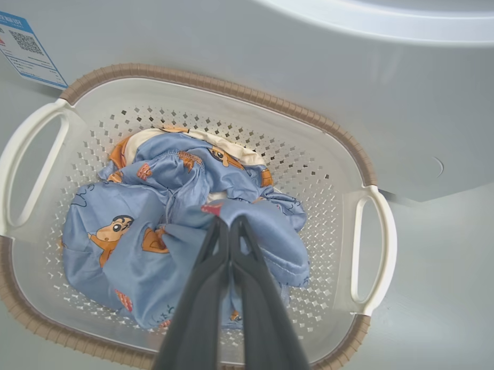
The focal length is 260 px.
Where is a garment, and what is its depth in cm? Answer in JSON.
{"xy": [141, 213], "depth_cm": 23.1}
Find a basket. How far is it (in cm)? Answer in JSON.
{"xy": [132, 97], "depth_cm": 24.1}
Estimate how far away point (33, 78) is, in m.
0.300
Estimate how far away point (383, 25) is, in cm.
15.2
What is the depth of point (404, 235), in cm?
39.4
